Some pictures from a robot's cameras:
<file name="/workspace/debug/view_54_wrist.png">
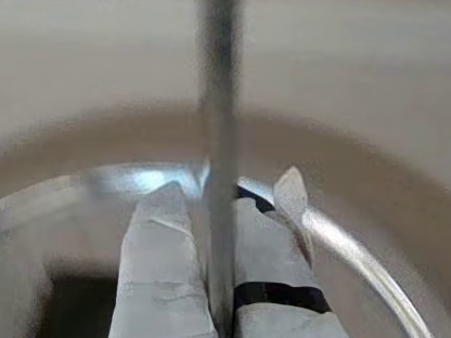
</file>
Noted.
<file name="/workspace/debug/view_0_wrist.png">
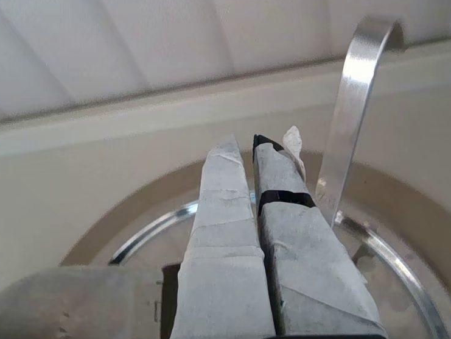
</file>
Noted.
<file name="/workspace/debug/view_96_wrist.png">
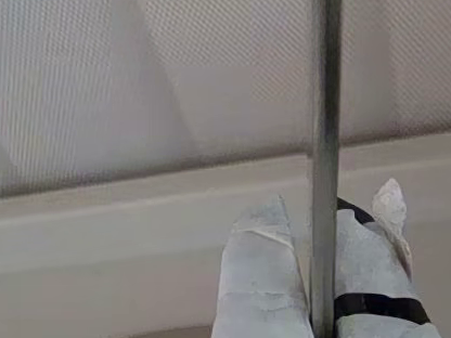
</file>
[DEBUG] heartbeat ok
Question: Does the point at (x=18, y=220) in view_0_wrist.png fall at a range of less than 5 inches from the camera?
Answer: no

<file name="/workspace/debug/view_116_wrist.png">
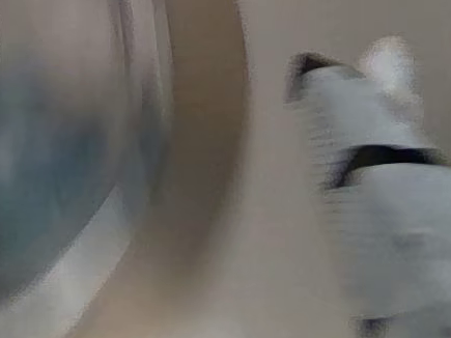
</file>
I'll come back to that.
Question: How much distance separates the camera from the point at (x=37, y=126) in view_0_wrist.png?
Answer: 14.1 inches

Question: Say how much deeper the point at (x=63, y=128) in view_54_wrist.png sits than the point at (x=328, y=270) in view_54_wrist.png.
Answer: 2.0 inches

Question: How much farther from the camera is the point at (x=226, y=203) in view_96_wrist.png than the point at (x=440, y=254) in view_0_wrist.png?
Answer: 1.5 inches

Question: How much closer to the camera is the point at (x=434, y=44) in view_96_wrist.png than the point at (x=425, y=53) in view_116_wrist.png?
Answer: 2.5 inches

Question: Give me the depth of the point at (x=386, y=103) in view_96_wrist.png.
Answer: 10.2 inches

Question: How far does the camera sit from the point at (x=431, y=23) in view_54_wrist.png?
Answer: 12.4 inches

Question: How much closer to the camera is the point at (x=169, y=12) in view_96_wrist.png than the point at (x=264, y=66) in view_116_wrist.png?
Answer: 1.8 inches

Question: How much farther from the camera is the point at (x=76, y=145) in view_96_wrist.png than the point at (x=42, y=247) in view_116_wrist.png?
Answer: 1.5 inches

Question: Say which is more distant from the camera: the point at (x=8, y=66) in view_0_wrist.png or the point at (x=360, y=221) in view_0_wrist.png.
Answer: the point at (x=8, y=66) in view_0_wrist.png

